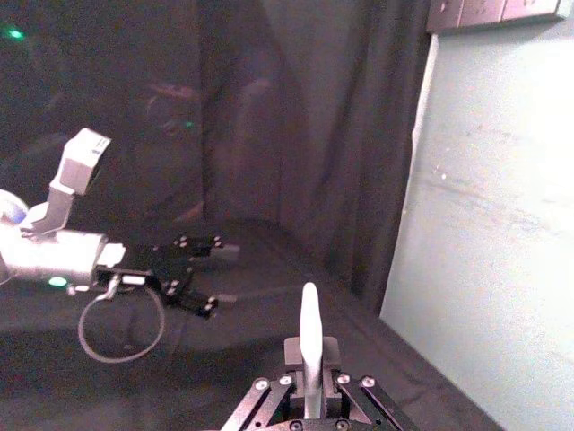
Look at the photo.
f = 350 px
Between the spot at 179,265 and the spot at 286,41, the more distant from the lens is the spot at 286,41.
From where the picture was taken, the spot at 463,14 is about 0.689 m away.
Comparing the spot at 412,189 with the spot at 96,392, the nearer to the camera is the spot at 96,392.
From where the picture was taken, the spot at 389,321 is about 0.974 m away.
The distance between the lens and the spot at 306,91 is 0.817 m.
